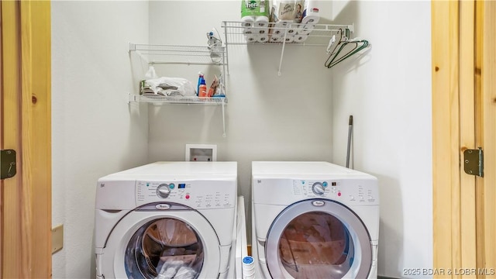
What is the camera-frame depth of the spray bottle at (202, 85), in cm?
152.6
